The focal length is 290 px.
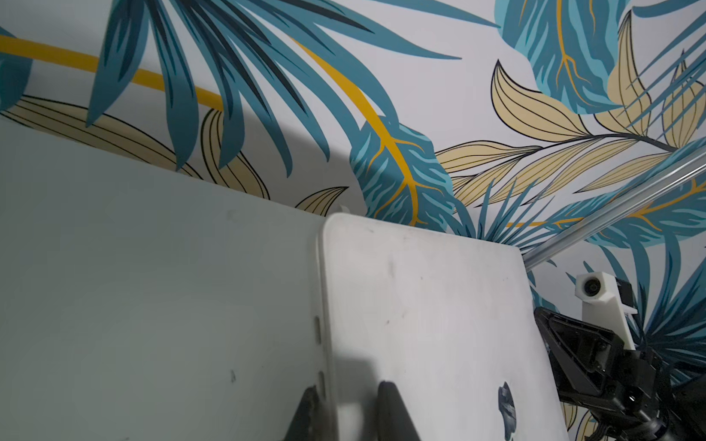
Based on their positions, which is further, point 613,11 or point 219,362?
point 613,11

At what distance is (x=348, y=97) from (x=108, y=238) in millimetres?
258

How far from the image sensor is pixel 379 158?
416 mm

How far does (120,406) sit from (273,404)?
84mm

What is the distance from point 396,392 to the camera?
0.085 metres

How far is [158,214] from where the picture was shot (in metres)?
0.214

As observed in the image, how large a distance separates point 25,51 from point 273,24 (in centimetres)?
19.7

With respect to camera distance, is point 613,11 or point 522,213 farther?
point 522,213

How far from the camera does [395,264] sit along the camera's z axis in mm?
121

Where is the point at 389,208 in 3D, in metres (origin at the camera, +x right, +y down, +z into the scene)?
(0.064, -0.019, 0.507)

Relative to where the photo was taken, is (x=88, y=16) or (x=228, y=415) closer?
(x=228, y=415)

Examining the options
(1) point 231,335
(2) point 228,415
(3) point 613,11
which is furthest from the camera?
(3) point 613,11

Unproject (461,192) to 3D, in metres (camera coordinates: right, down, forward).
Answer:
(0.197, -0.047, 0.530)

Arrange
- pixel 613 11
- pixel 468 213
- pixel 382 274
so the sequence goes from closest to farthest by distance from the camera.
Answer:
pixel 382 274 < pixel 613 11 < pixel 468 213

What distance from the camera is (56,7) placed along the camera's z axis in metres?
0.218

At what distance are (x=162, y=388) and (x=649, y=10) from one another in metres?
0.601

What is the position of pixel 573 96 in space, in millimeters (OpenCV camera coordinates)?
(319, -167, 430)

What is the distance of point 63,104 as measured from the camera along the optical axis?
0.264m

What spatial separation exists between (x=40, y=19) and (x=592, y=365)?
544 millimetres

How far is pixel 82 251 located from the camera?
16.9cm

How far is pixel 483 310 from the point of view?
0.185 m

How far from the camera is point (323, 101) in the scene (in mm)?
330

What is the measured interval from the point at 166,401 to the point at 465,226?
0.583 meters
